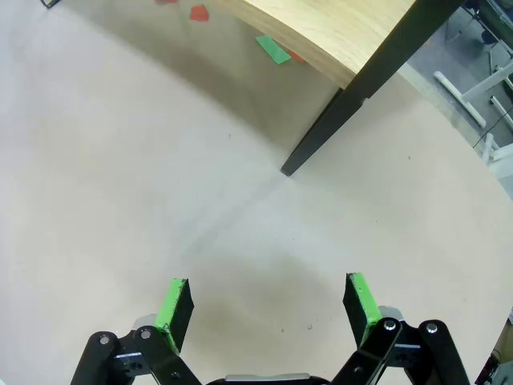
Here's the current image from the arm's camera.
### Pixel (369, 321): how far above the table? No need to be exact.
It's 16 centimeters up.

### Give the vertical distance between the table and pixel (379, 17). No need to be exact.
It's 16 centimeters up.

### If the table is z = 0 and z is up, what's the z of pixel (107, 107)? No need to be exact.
It's 0 centimeters up.

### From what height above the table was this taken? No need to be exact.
It's 26 centimeters up.

